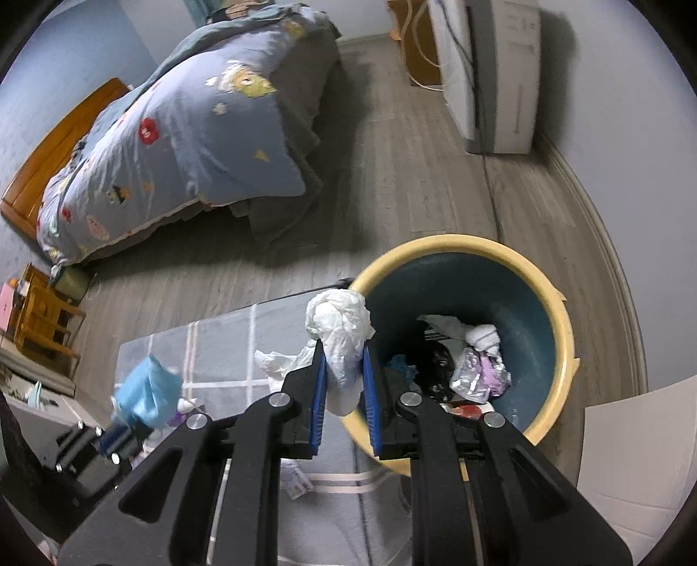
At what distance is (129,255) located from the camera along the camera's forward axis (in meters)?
1.028

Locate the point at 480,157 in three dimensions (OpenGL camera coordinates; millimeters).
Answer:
(424, 400, -694)

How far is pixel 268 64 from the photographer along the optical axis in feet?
1.586

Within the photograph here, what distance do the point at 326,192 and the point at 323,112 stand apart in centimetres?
62.5

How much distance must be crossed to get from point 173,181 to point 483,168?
870mm

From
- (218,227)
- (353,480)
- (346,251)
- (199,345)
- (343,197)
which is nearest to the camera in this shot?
(353,480)

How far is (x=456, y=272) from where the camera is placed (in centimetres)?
31.5

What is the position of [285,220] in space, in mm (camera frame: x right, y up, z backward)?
(-168, 182, -724)

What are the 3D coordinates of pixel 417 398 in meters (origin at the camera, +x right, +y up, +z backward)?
(0.022, -0.035, -0.076)

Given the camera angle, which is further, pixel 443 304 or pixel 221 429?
pixel 443 304

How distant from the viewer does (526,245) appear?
1.725ft

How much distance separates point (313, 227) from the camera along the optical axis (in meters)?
0.727

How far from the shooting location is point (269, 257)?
2.364ft

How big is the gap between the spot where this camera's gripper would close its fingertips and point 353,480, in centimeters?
19.0

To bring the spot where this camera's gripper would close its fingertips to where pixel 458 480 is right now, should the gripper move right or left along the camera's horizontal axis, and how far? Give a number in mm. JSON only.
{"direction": "right", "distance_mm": 24}

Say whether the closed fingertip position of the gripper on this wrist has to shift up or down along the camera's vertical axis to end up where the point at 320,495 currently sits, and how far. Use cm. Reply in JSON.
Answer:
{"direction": "down", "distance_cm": 19.1}

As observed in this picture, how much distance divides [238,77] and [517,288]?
59.6cm

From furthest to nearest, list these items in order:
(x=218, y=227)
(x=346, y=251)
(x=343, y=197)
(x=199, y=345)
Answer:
(x=218, y=227)
(x=343, y=197)
(x=346, y=251)
(x=199, y=345)

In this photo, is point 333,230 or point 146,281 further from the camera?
point 146,281

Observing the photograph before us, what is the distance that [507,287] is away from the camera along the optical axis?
0.284 metres

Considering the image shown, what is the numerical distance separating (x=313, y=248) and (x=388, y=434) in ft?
2.122

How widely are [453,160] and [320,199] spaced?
429mm

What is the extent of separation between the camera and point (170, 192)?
583 mm

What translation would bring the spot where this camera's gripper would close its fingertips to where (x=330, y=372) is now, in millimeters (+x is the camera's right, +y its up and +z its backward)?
(-7, 0, 22)

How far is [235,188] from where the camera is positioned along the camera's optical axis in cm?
53.9

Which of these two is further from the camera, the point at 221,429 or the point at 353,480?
the point at 353,480

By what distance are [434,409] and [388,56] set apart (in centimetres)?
221.1
